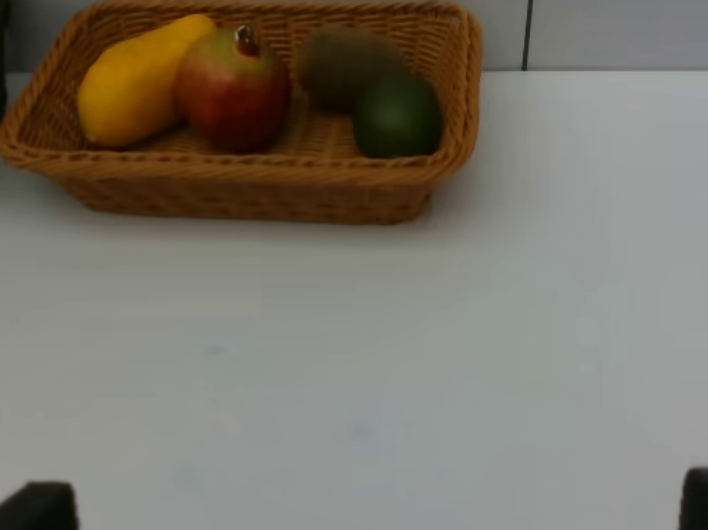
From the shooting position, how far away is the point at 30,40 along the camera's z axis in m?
0.707

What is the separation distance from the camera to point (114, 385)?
1.572 feet

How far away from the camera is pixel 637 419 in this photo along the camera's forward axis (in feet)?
1.455

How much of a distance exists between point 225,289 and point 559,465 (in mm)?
225

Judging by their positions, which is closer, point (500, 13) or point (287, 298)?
point (287, 298)

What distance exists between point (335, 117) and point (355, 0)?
0.316 feet

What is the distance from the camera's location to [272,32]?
64.4cm

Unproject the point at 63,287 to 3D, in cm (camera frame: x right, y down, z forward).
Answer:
(-18.2, 1.4, 53.9)

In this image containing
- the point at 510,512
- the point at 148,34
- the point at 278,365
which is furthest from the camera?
the point at 148,34

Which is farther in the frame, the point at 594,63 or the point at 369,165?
the point at 594,63

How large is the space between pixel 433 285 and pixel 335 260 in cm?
6.6

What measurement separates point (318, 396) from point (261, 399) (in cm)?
3.1

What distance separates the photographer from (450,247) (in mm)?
547

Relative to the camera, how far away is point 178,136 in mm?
625

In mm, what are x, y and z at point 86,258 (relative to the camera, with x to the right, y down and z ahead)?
(-173, -4, 558)

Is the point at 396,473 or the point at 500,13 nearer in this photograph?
the point at 396,473

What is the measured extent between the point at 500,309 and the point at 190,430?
0.191 meters

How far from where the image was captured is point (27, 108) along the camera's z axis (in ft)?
1.818

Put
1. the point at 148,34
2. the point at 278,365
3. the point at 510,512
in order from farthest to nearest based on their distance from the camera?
the point at 148,34 > the point at 278,365 > the point at 510,512

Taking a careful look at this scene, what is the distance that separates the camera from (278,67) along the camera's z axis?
1.943 ft

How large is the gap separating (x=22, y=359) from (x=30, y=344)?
12 mm

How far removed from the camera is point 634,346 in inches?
18.84

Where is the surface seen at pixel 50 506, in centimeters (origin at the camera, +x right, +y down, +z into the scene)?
(-4.1, 3.3, 11.5)
